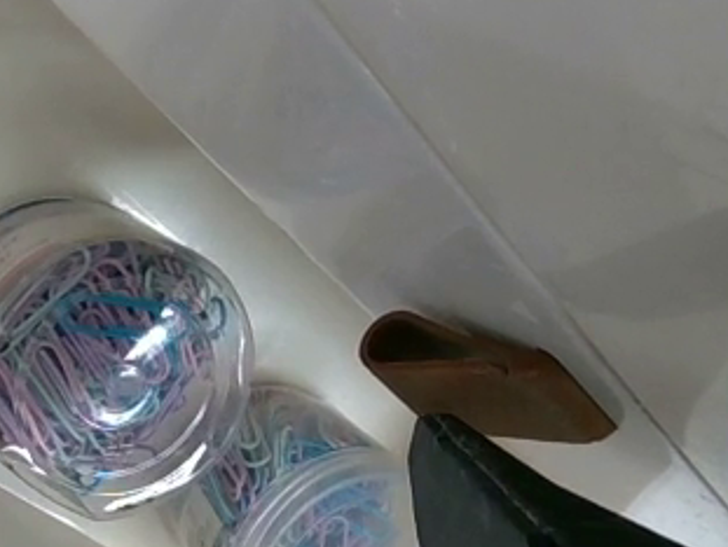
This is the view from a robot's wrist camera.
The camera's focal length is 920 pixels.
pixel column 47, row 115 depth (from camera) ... 217 mm
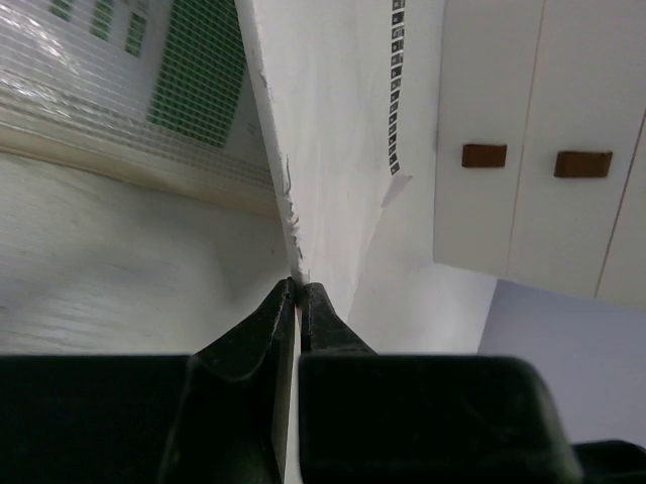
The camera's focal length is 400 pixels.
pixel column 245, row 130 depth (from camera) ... 179 mm
